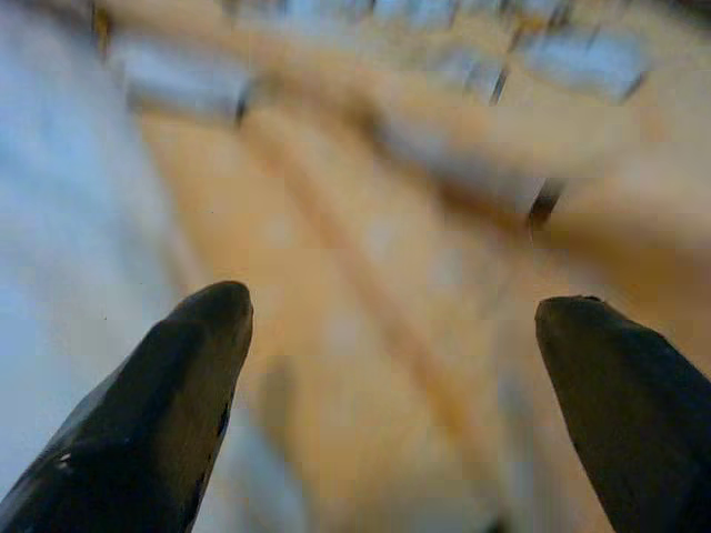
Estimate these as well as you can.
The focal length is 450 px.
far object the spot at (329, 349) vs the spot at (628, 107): the spot at (628, 107)
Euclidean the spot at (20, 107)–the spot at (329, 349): 19.6 centimeters
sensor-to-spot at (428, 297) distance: 18.4 centimeters
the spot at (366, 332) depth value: 17.7 centimeters
